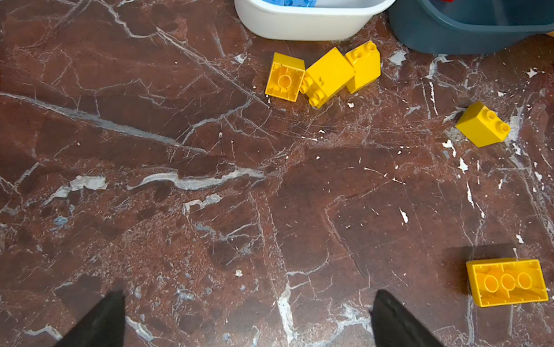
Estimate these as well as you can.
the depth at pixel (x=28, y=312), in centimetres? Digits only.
23.5

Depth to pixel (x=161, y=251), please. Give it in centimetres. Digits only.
26.0

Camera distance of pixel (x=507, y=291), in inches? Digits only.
11.6

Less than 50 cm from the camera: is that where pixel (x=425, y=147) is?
yep

